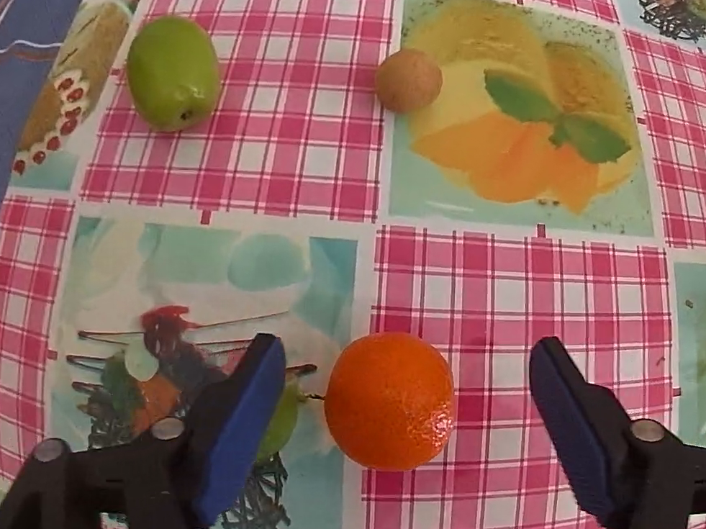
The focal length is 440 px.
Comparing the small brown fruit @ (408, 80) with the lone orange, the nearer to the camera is the lone orange.
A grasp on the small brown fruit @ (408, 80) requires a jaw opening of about 2.6 cm.
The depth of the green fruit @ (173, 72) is 13.6 cm.
